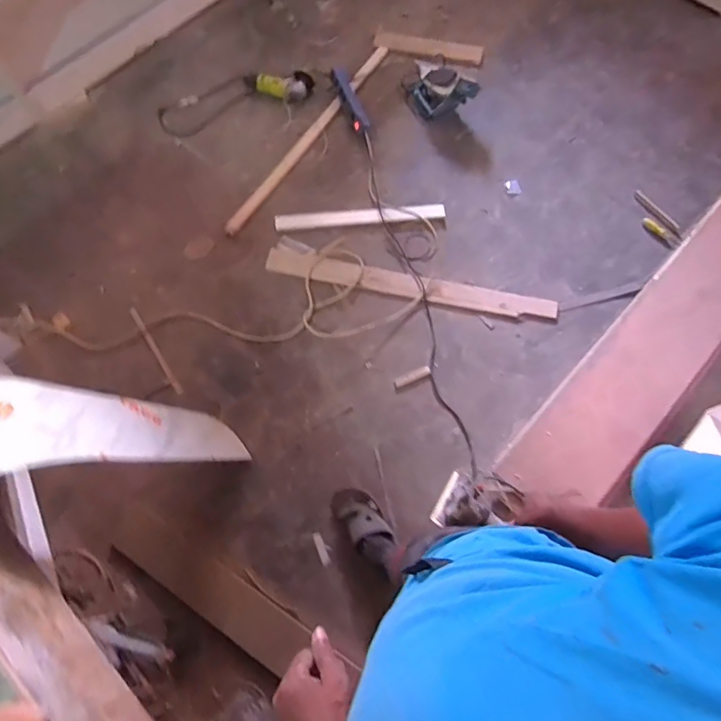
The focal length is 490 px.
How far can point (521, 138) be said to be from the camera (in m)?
2.12

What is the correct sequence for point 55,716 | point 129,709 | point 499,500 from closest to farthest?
point 55,716
point 129,709
point 499,500

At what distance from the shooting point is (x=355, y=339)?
1.63m

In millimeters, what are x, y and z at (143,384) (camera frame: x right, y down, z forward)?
(-689, 77, 1569)

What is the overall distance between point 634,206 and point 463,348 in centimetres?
90.1

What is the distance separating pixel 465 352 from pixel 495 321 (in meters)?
0.16

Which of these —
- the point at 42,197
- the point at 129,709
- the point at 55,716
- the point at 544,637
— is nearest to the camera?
the point at 544,637

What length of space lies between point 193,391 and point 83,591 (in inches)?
24.66

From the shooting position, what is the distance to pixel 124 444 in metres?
1.00

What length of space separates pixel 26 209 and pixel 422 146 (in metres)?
1.56

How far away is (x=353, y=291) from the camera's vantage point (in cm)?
169.1

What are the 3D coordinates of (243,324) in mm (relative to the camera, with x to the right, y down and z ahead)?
(-395, -123, 1668)

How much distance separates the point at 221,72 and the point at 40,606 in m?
2.12

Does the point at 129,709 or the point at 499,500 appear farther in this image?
the point at 499,500

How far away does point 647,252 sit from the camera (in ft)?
5.91

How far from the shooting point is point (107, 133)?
2038 mm

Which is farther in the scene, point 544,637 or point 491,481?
point 491,481

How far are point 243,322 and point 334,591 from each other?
35.10 inches

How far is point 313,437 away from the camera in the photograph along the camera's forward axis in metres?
1.52

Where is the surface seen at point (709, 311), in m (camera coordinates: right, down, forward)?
(1.098, -0.153, 1.556)

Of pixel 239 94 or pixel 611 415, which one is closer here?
pixel 611 415

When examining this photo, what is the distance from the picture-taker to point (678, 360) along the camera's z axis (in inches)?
58.14

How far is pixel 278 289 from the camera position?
1.71 m
